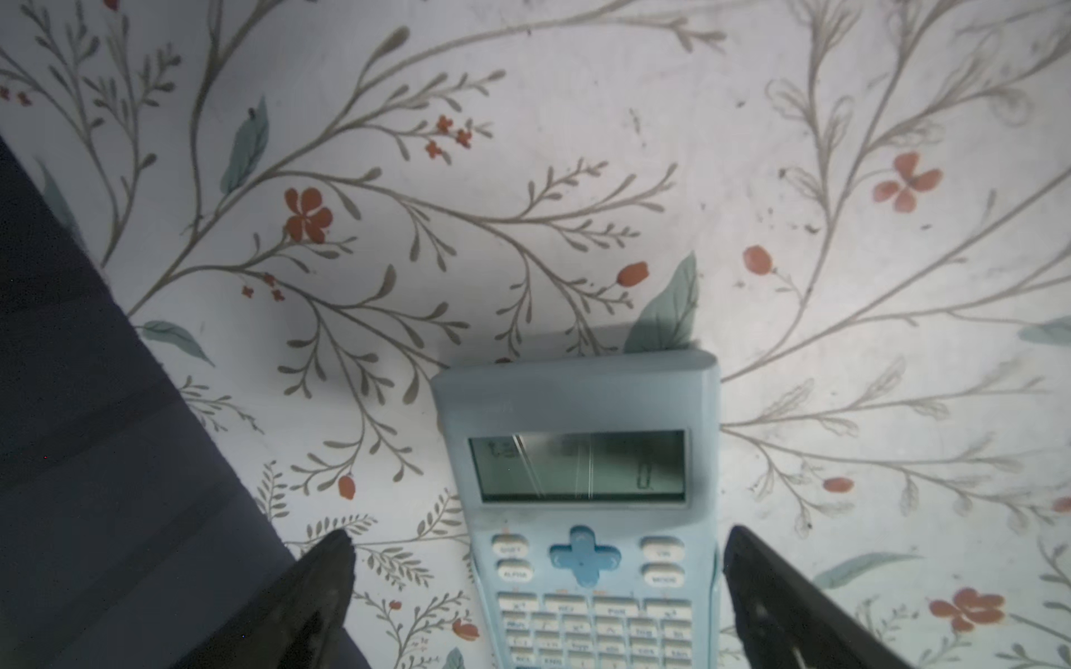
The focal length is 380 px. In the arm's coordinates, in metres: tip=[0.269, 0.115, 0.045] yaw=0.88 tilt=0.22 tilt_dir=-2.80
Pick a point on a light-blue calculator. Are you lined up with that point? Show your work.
Light-blue calculator: pixel (585, 520)
Going straight down, the gripper lands at: (544, 493)
Error right in the image ≈ 0.012 m
Error up in the image ≈ -0.007 m
Image right, in the arm's axes = (cos(yaw), sin(yaw)) = (cos(0.88), sin(0.88)) = (0.637, 0.771)
Image up, in the arm's axes = (-sin(yaw), cos(yaw)) = (-0.771, 0.637)
Move = error right * image right + error up * image up = 0.012 * (0.637, 0.771) + (-0.007) * (-0.771, 0.637) = (0.013, 0.005) m
New position = tip + move = (0.269, 0.115) + (0.013, 0.005) = (0.282, 0.120) m
Distance to move = sqrt(0.013^2 + 0.005^2) = 0.014 m
Lined up (within 0.02 m)? 0.014 < 0.02, so yes
